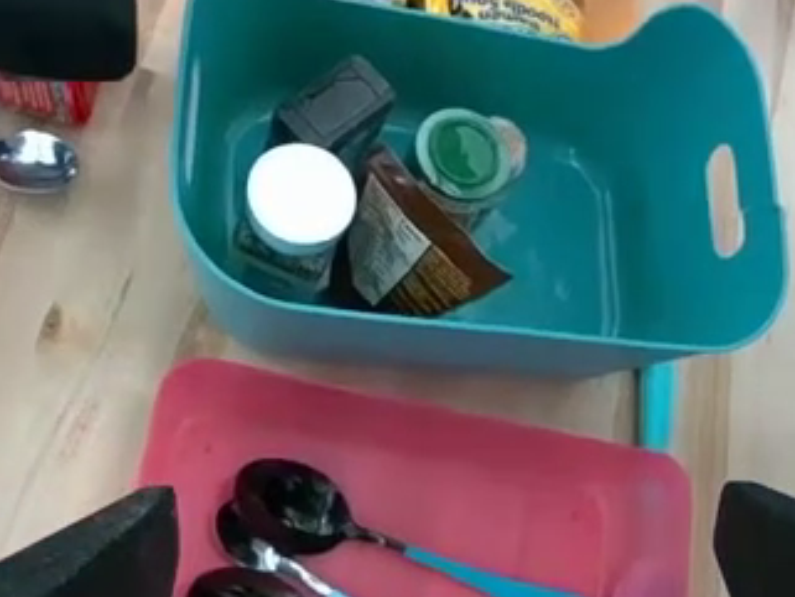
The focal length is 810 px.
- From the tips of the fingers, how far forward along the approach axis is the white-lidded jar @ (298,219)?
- About 227 millimeters.
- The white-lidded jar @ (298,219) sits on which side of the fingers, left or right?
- Left.
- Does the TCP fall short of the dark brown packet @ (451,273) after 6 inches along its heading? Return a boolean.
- True
